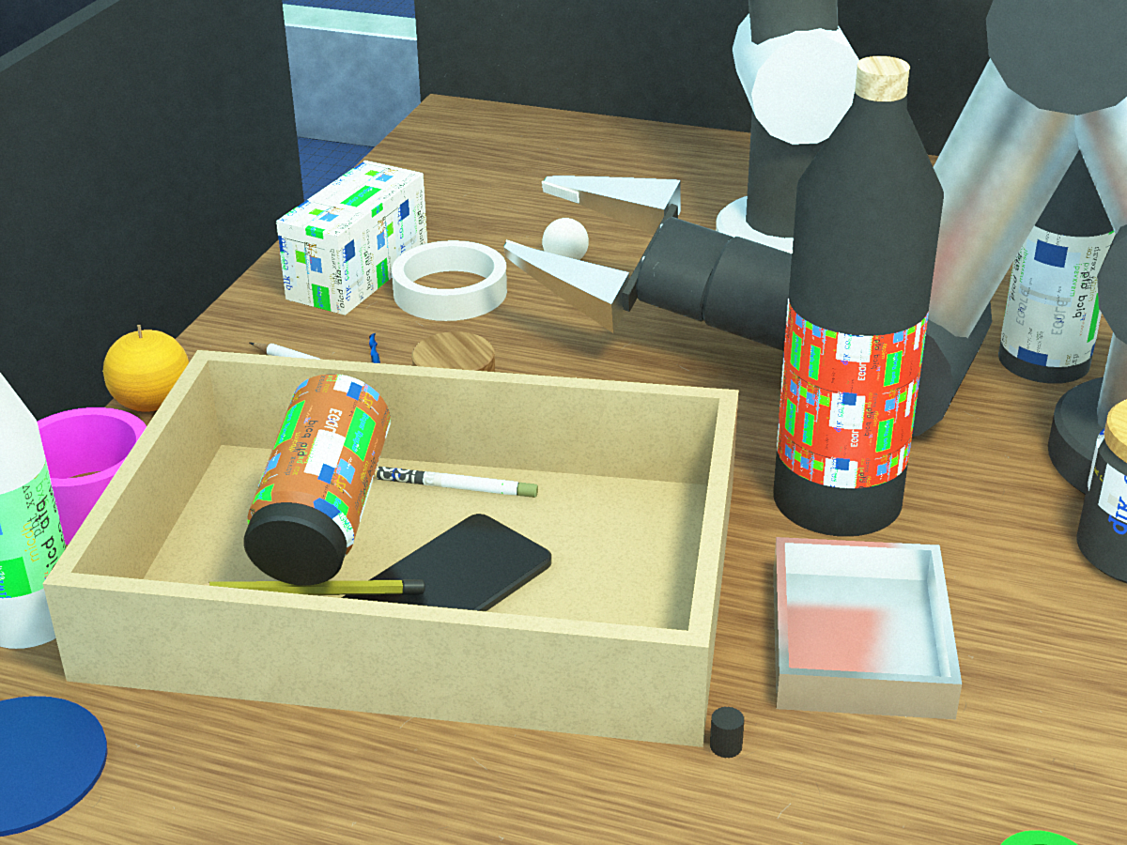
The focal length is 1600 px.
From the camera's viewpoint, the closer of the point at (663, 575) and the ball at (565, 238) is the point at (663, 575).
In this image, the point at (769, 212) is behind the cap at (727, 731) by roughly 0.45 m.
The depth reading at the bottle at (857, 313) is 0.97 m.
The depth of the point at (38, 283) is 1.39 m.
